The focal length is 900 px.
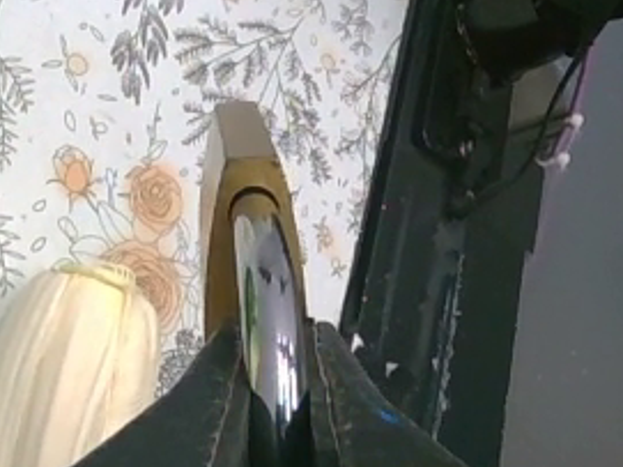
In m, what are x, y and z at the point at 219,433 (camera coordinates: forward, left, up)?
(0.095, 0.010, -0.021)

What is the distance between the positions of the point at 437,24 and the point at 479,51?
0.030 metres

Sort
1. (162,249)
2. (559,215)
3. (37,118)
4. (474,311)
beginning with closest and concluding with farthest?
1. (37,118)
2. (162,249)
3. (474,311)
4. (559,215)

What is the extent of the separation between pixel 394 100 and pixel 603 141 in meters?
0.214

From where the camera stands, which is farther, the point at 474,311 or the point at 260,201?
the point at 474,311

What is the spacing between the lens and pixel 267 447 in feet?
0.367

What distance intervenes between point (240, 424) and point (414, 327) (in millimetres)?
388

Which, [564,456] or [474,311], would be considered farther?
[564,456]

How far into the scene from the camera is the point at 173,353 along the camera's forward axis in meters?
0.377

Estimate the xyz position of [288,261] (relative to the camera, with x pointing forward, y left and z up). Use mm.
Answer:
(132, 3, -4)

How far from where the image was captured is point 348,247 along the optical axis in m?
0.457

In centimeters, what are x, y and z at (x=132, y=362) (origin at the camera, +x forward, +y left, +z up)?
(31.2, 6.2, -4.5)

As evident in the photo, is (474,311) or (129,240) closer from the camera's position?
(129,240)

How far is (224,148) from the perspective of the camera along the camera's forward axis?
152 millimetres

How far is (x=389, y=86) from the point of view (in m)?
0.506

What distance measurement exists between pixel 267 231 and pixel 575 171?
20.64 inches

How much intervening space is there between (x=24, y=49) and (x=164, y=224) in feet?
0.301

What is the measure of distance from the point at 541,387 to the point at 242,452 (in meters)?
0.475

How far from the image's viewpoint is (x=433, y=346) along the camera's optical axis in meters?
0.486

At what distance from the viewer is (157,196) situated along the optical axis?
0.388 meters

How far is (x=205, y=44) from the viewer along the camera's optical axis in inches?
16.67

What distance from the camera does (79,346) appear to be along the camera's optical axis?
0.302 meters

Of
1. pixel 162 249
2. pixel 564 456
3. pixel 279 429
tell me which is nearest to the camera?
pixel 279 429
